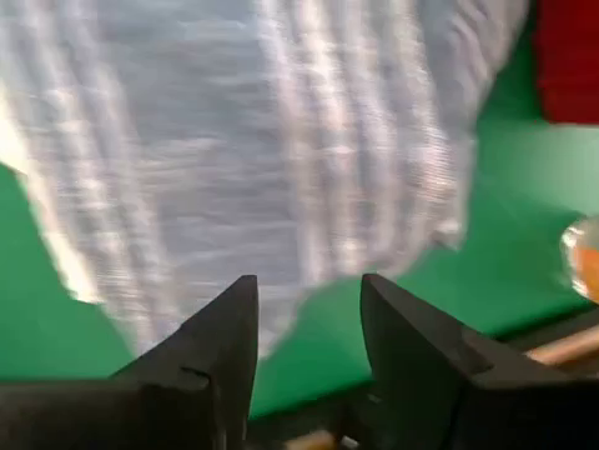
How far forward is the striped cloth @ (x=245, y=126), measured from the fingertips along where the gripper points? (Unit: inches)
Answer:
2.6 in.
Aligning with the striped cloth. Lateral correction? Vertical correction? (Unit: inches)
Answer:
Left 0.9 in, up 1.4 in.
